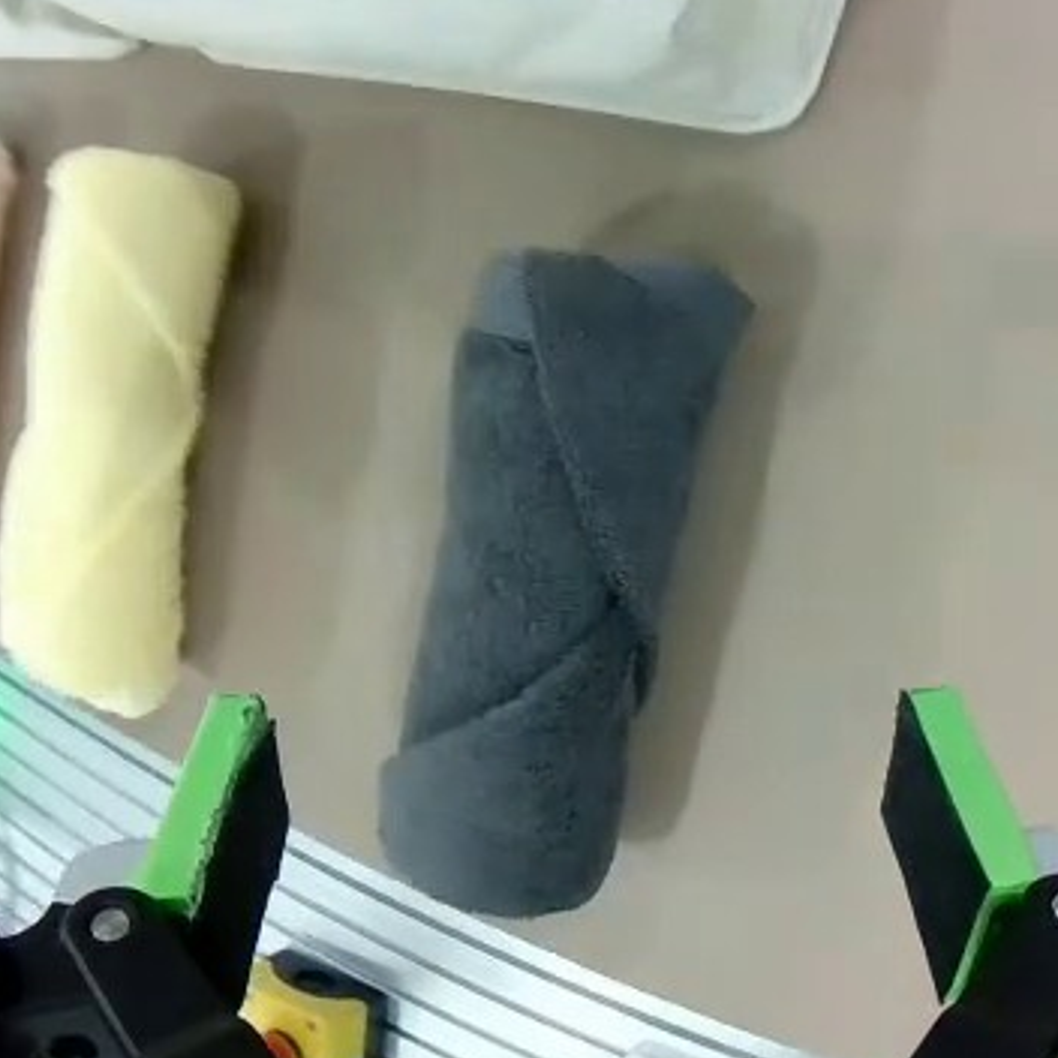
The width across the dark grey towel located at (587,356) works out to 0.066 metres.
